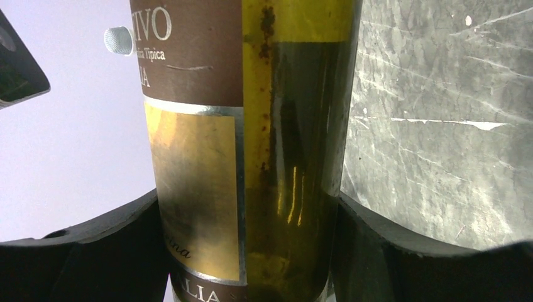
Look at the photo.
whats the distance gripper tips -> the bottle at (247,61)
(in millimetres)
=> 92
